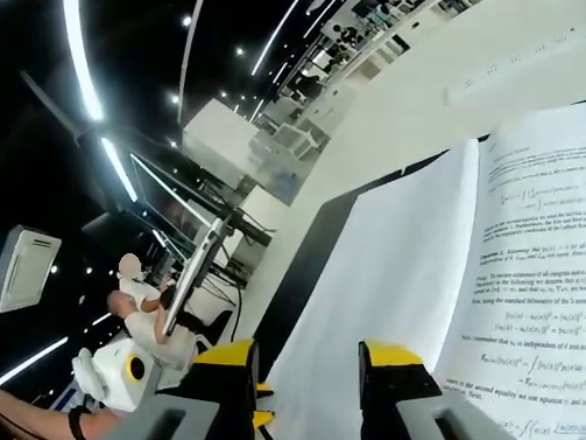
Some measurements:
Check whether the spot at <204, 202> lies at a greater depth than the spot at <388, 287>.
[1] No
[2] Yes
2
Depth reading at the spot at <426, 158>?
[1] 23.2 cm
[2] 44.8 cm
[3] 12.0 cm
1
Quick one: depth of the spot at <341, 176>?
[1] 89.2 cm
[2] 43.1 cm
[3] 184.5 cm
2
Can you tell if the spot at <433, 209> is more than 37 cm away from the camera?
[1] Yes
[2] No
2
Tell me the distance from the viewpoint to the spot at <486, 107>.
[1] 32.7 cm
[2] 17.8 cm
2
what depth is the spot at <387, 204> at
[1] 17.2 cm
[2] 24.5 cm
[3] 12.0 cm
[4] 8.4 cm
2
Could you work out the distance between the spot at <341, 176> and the spot at <388, 287>?
[1] 29.1 cm
[2] 43.8 cm
1
Quick check: how far is the spot at <486, 107> from the spot at <426, 158>?
[1] 20.8 cm
[2] 6.3 cm
[3] 14.0 cm
[4] 9.4 cm
4
